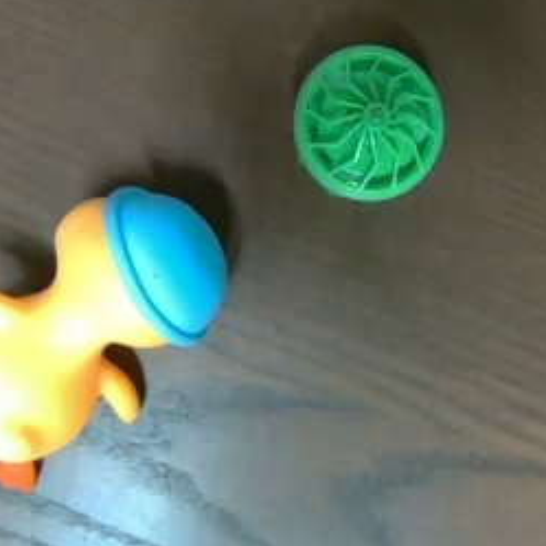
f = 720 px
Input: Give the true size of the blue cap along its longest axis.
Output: 5.0 cm
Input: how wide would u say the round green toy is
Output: 5.0 cm
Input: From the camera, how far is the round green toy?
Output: 23.8 cm
